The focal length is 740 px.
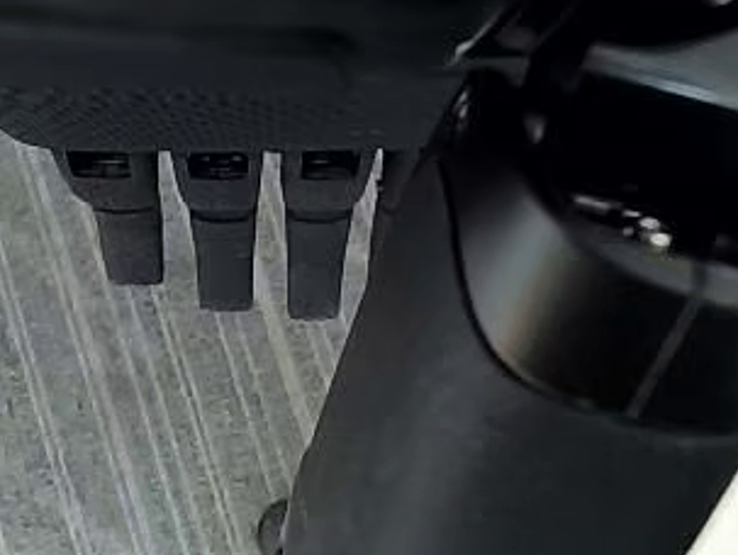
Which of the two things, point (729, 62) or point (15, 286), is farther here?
point (15, 286)

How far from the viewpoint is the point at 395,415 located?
2.79 inches

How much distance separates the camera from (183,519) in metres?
0.594

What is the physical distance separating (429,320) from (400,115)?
0.024m

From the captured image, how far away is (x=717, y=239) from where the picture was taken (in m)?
0.065

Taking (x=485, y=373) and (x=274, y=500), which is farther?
(x=274, y=500)

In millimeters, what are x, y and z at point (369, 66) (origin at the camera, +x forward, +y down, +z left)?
(67, -19, 0)

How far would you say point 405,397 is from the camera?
0.069 meters

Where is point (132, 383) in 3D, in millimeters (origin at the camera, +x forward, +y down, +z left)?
(598, 88, 197)

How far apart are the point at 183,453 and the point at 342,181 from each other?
20.66 inches

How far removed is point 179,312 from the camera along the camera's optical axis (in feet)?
2.019

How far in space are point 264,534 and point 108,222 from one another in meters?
0.512

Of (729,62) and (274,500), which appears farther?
(274,500)

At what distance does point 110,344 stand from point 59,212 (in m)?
0.120

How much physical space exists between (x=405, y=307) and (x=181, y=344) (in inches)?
22.44

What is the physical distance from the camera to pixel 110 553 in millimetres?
578

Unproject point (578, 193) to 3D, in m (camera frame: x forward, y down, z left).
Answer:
(0.065, -0.007, -0.017)

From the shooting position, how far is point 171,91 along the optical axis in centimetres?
7.3

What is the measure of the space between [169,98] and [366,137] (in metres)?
0.023

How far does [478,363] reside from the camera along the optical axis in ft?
0.206

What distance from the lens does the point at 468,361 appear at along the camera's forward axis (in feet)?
0.208
